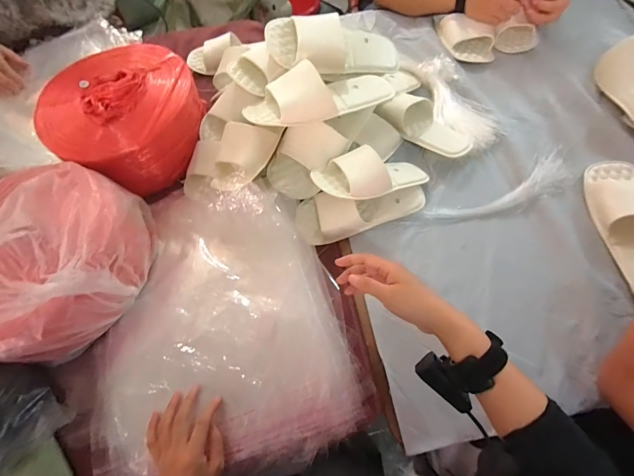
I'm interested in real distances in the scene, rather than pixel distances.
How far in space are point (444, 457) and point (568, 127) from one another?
0.80 meters

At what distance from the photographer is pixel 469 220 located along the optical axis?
1.900 feet

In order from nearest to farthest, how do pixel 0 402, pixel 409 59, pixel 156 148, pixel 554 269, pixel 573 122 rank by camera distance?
1. pixel 0 402
2. pixel 554 269
3. pixel 156 148
4. pixel 573 122
5. pixel 409 59

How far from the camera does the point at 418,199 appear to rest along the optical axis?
0.59 metres

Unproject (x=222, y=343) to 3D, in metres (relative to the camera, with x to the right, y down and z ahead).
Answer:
(-0.140, 0.156, 0.486)

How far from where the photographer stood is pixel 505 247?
547 mm

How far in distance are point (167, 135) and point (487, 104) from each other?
637mm

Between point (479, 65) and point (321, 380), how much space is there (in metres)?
0.73

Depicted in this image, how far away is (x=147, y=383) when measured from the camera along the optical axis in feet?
1.53

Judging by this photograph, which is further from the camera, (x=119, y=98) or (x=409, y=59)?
(x=409, y=59)

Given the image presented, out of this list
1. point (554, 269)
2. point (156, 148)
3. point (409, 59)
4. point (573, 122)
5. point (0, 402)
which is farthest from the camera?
point (409, 59)

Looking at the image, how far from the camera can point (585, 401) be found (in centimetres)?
46.1

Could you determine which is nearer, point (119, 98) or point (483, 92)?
point (119, 98)

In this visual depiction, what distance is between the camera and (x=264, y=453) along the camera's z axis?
0.45 m

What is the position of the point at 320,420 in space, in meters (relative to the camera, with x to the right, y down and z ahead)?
(0.004, 0.249, 0.448)

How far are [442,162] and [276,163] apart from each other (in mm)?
317

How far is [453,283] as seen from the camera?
0.54m

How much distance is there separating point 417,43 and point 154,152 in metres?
0.64

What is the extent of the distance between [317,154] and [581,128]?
1.702 ft

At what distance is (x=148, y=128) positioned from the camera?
552 mm

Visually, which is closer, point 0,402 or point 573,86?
point 0,402

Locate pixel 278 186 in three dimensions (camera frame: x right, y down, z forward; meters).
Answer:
(-0.068, -0.092, 0.584)

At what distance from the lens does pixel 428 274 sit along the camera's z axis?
0.55 m
